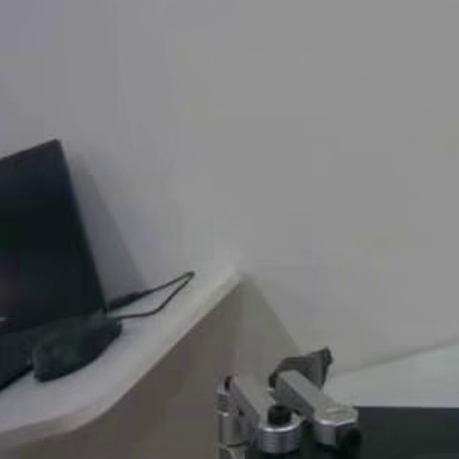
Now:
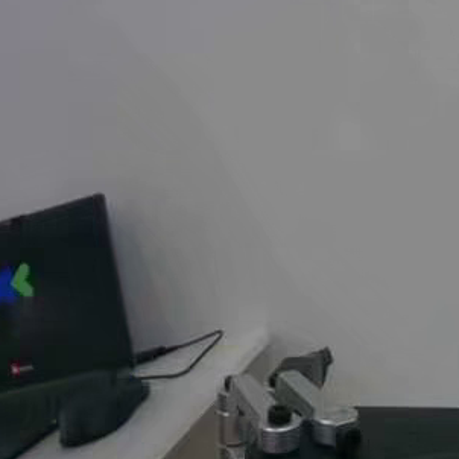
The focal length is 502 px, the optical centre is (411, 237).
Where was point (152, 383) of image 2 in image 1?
[125, 322]
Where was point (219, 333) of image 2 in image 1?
[190, 274]
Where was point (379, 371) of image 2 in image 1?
[352, 303]
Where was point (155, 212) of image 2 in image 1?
[116, 156]
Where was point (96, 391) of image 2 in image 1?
[67, 328]
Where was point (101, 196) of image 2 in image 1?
[57, 143]
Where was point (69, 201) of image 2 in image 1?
[24, 150]
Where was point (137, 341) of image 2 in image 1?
[108, 288]
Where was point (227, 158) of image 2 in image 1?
[184, 97]
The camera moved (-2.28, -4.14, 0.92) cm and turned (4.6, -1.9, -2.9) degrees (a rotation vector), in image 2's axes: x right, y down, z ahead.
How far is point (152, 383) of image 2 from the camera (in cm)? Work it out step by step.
Same point in image 1: (125, 322)
Lens distortion: small
Without the rotation = (125, 322) rotated by (-4.6, 1.9, 2.9) degrees = (137, 348)
Shift in y = 348 - 383 = -35 px
Pixels from centre = 348 - 237 = 111 px
Depth = (focal length · move down - pixels from centre · move ahead) / shift = (502 · (-4.14) - 111 · 0.92) / (-35) = (-2078.28 - 102.12) / (-35) = -2180.4 / (-35) = 62.3 cm
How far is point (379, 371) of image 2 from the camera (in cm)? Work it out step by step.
Same point in image 1: (352, 303)
Lens distortion: small
Without the rotation = (352, 303) rotated by (-4.6, 1.9, 2.9) degrees = (364, 342)
Shift in y = 342 - 371 = -29 px
Pixels from centre = 342 - 237 = 105 px
Depth = (focal length · move down - pixels from centre · move ahead) / shift = (502 · (-4.14) - 105 · 0.92) / (-29) = (-2078.28 - 96.6) / (-29) = -2174.88 / (-29) = 75.0 cm
